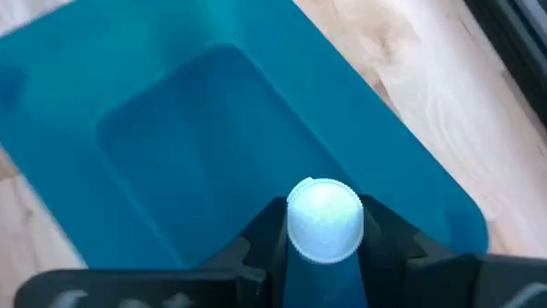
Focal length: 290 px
[request] So how far is the white-capped medicine bottle at (324, 220) from pixel (220, 205) in centimeters? Number only.
[reply] 10.0
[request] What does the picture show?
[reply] A black gripper holds an object with a round white top over a teal tray on a light wooden surface.
[request] Can you tell me whether pixel (341, 271) or pixel (532, 101) is closer to the camera?
[reply] pixel (341, 271)
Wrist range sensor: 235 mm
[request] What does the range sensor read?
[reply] 235 mm
[request] How far does pixel (415, 54) lie from the point of view of this shot in centimeters? Number only.
[reply] 22.4
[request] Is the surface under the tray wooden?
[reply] Yes, it looks like light wood
[request] The white-capped medicine bottle at (324, 220) — depth in centimeters? Number only.
[reply] 8.9
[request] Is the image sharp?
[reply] No, it's slightly blurry
